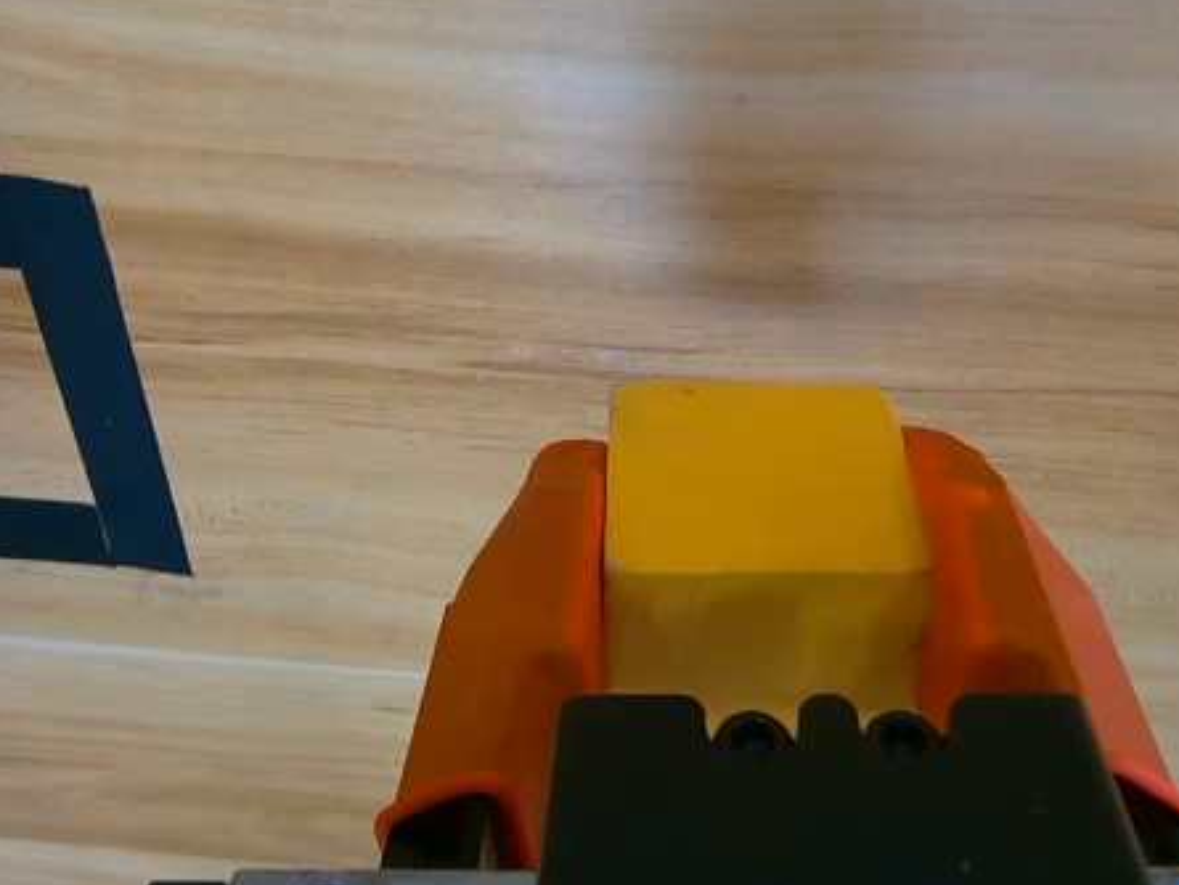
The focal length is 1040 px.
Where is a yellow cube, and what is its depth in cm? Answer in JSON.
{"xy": [767, 549], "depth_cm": 12.2}
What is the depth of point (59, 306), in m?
0.220
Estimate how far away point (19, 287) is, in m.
0.218
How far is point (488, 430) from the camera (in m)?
0.231
